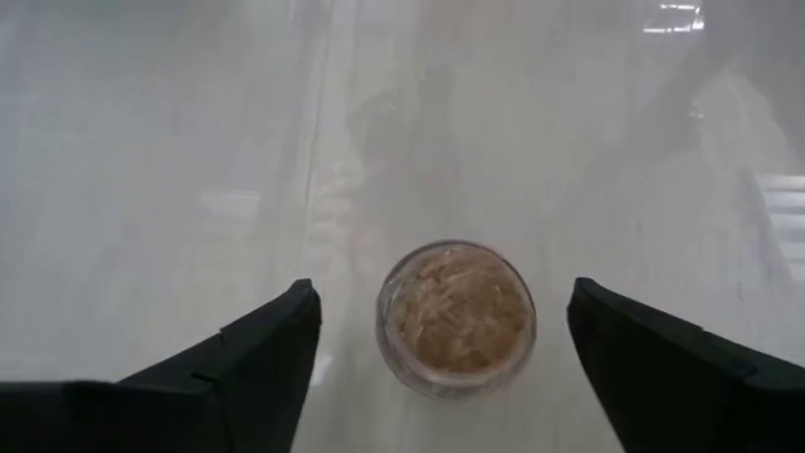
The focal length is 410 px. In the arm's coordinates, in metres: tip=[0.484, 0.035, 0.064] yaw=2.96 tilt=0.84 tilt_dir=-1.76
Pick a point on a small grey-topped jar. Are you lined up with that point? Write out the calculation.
Small grey-topped jar: at (455, 313)
Spot straight below the gripper: (443, 301)
Error right in the picture ≈ 0.001 m
Error up in the picture ≈ -0.008 m
Picture right, in the arm's axes = (cos(yaw), sin(yaw)) = (cos(2.96), sin(2.96)) = (-0.984, 0.181)
Picture up, in the arm's axes = (-sin(yaw), cos(yaw)) = (-0.181, -0.984)
Move = error right · picture right + error up · picture up = 0.001 · (-0.984, 0.181) + (-0.008) · (-0.181, -0.984) = (0.000, 0.008) m
New position = tip + move = (0.484, 0.035) + (0.000, 0.008) = (0.484, 0.043) m
Length of the move = √(0.000² + 0.008²) = 0.008 m
Lined up (within 0.02 m)? 0.008 < 0.02, so yes
